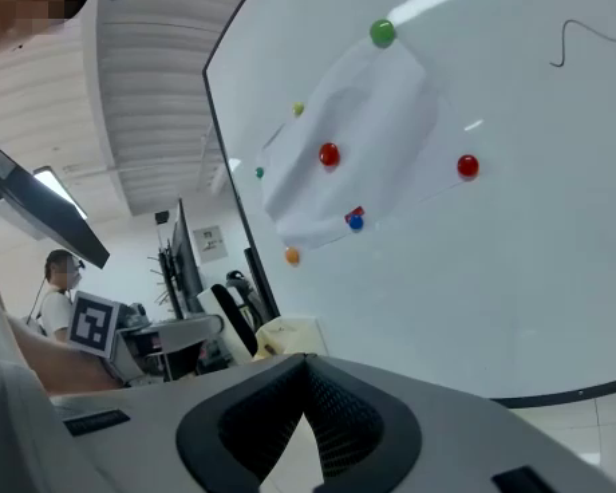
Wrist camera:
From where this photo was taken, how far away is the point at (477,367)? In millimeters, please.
177

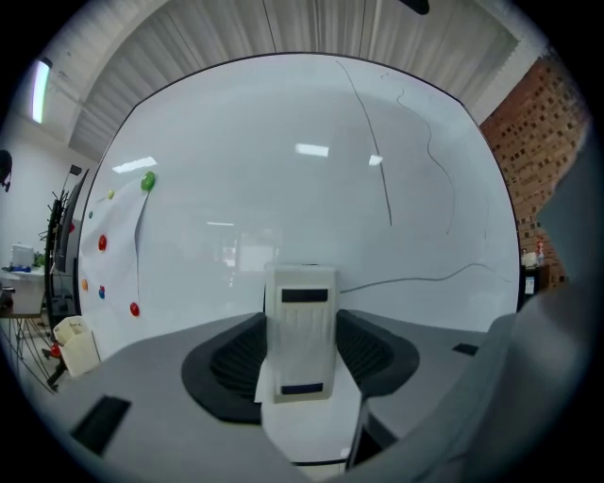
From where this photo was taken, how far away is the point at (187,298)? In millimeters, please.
124

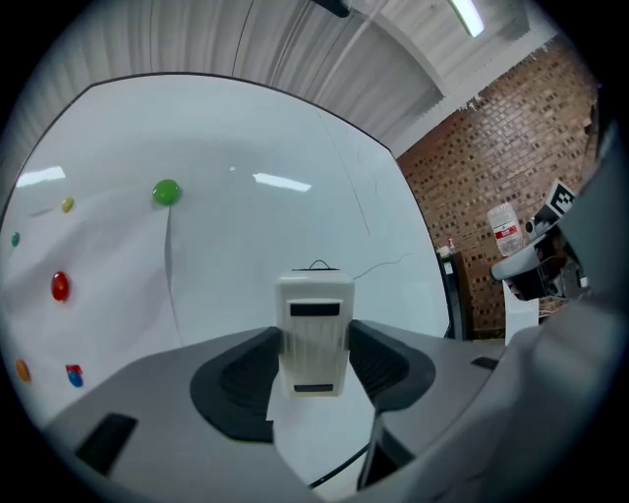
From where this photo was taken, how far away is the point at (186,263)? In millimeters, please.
122

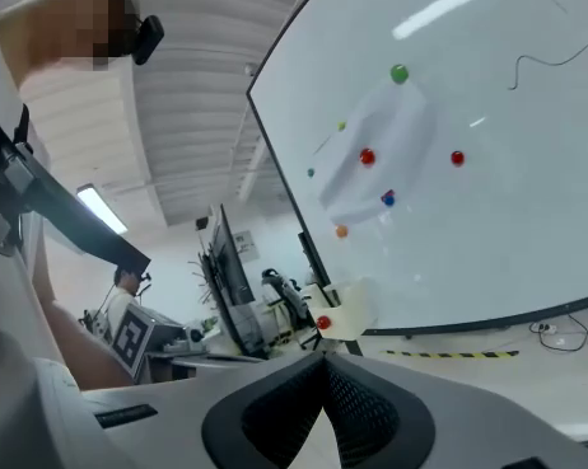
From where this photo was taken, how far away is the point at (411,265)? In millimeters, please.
316

